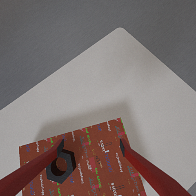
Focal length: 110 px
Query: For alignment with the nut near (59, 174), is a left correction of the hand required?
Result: yes
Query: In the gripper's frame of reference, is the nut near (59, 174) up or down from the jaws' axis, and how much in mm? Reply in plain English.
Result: Seen from the wrist camera, the nut near (59, 174) sits off the gripper axis vertically, at 65 mm down.
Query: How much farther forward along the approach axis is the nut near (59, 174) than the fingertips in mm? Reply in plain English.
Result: The axial distance from the jaws to the nut near (59, 174) is 30 mm.
